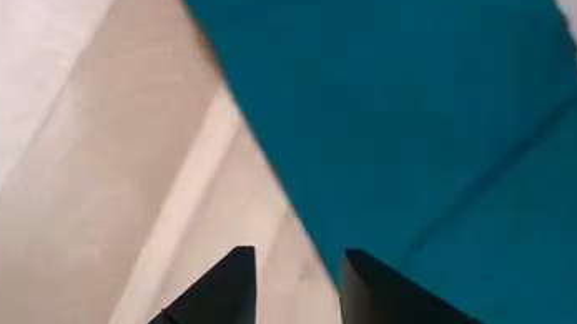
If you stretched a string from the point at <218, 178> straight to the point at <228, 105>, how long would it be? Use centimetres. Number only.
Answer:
2.8
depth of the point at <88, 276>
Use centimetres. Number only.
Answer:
16.2
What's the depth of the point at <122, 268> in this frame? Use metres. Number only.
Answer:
0.168
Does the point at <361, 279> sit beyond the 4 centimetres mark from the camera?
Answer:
yes
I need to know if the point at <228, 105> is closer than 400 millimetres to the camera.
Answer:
yes
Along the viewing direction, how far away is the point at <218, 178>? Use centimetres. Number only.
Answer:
19.3
